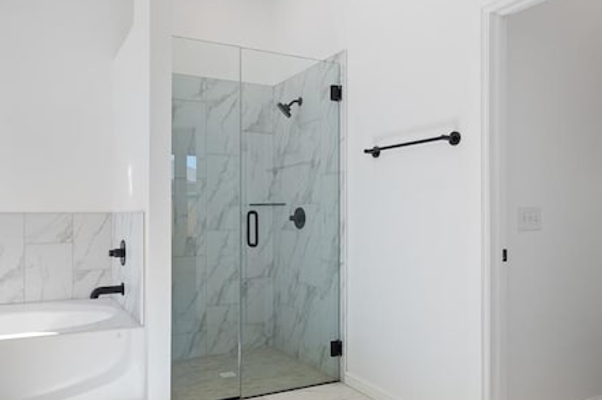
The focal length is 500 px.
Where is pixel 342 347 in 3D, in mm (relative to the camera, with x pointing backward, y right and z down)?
(-3254, 262, 954)

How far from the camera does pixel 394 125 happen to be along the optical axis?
2830 millimetres

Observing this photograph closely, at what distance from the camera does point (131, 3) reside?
353 cm

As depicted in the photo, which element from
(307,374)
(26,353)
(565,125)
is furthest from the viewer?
(307,374)

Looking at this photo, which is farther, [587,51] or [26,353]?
[587,51]

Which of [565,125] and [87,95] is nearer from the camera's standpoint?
[565,125]

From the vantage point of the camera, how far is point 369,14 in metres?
3.05

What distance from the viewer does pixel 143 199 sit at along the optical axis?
2633 millimetres

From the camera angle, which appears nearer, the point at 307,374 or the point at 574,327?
the point at 574,327

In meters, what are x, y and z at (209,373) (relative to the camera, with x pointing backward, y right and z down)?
(-2.94, -0.55, 1.04)

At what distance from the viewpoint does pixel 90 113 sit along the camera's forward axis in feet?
11.0

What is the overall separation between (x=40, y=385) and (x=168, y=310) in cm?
69

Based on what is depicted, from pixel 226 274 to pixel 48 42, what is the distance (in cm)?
195

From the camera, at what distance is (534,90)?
8.50ft

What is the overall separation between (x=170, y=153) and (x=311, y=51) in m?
1.47

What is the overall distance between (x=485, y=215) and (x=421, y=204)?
0.41 metres

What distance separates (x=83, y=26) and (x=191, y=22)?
2.63 ft

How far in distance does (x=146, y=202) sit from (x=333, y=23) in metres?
1.76

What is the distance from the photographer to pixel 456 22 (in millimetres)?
2464

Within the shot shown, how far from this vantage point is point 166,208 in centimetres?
260

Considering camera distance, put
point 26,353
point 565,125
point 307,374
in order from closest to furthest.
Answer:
point 26,353 < point 565,125 < point 307,374

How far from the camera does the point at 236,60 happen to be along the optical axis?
3.09 metres

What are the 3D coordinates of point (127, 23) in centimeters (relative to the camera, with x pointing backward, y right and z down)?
(-351, -124, -125)
